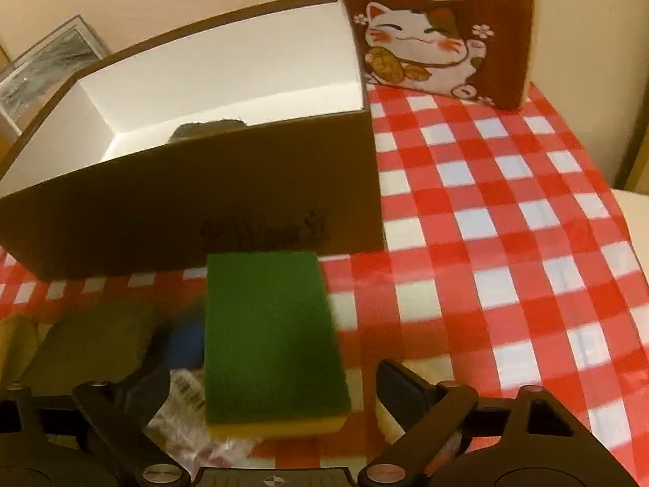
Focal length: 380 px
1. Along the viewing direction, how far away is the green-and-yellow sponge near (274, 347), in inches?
7.6 inches
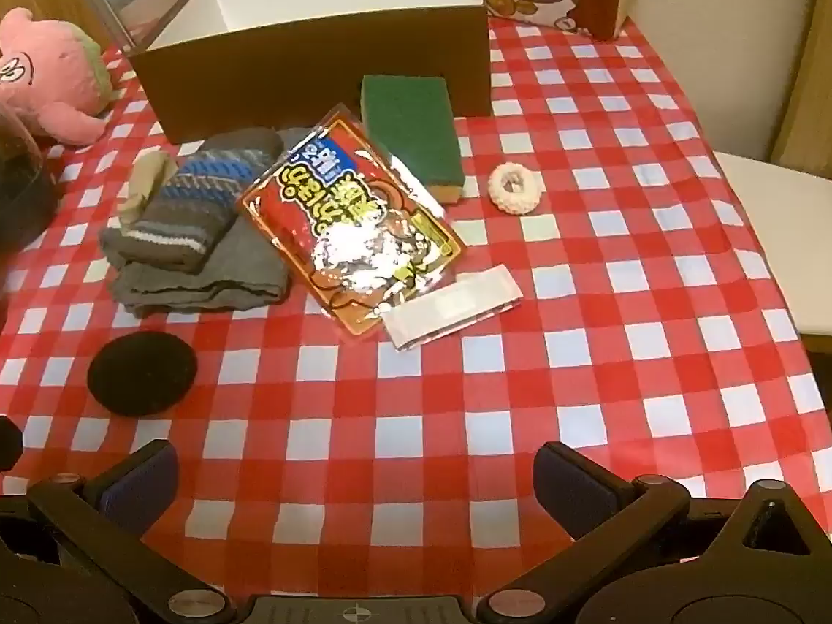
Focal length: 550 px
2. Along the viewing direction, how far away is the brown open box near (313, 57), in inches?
17.9 inches
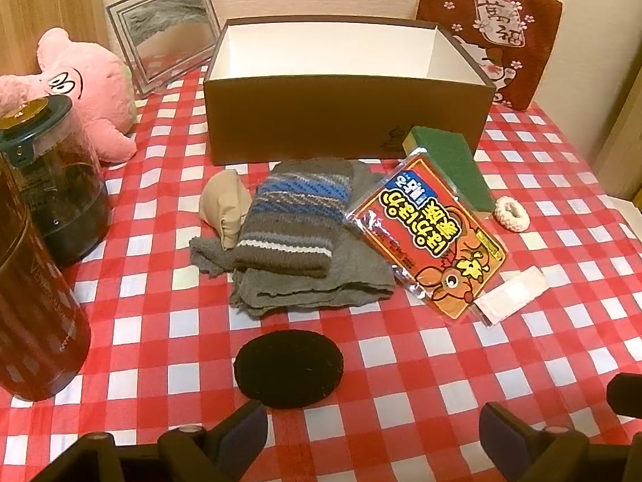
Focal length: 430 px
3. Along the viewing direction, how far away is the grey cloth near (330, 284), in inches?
14.4 inches
